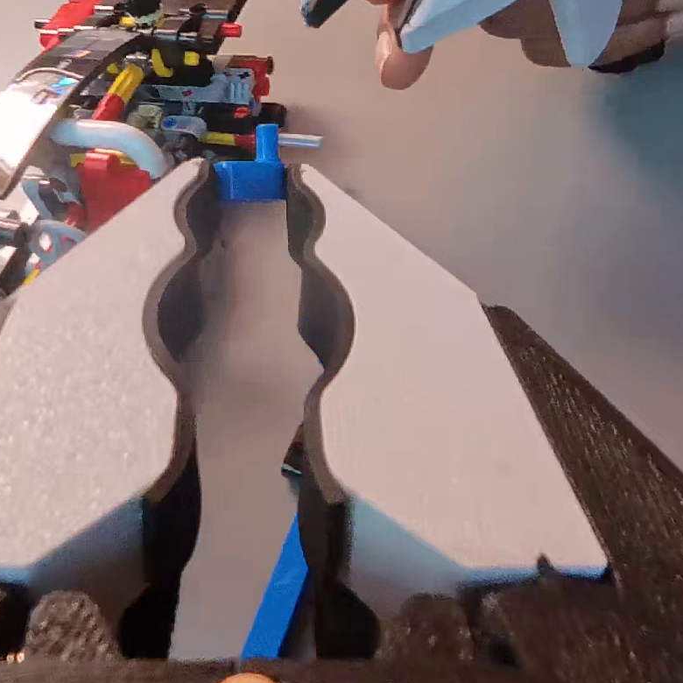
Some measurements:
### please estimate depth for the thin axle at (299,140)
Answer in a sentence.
I'd say 9.3 in.

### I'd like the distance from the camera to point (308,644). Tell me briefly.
About 6.9 in.

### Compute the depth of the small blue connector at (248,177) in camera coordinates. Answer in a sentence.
It's 5.5 in away.

